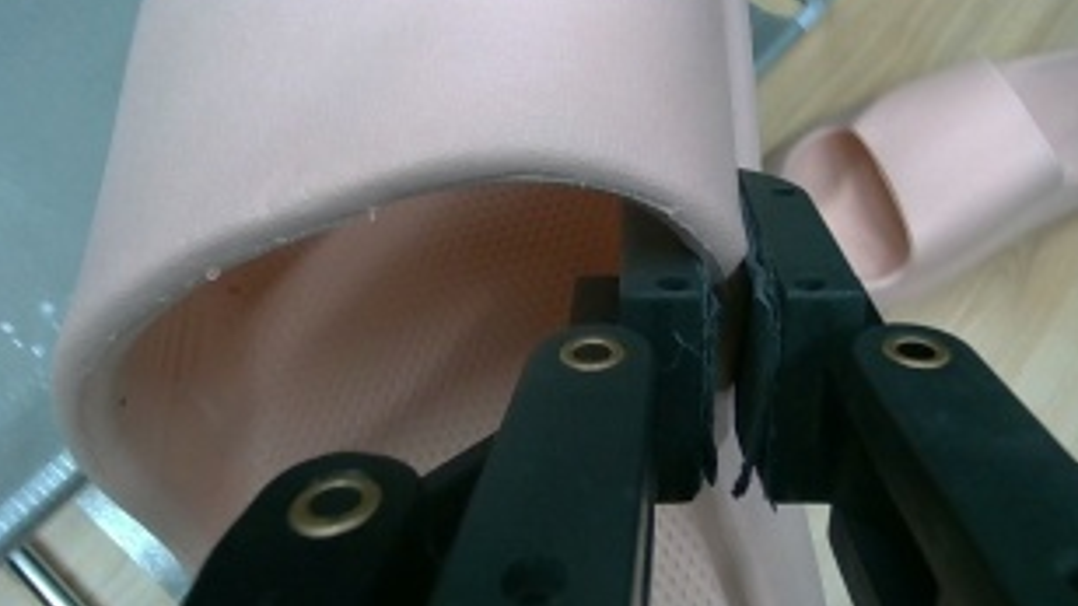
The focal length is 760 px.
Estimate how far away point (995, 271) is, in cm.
40.9
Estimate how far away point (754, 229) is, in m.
0.101
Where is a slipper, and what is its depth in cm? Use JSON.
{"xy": [995, 145], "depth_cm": 34.7}
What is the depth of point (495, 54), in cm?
9.2
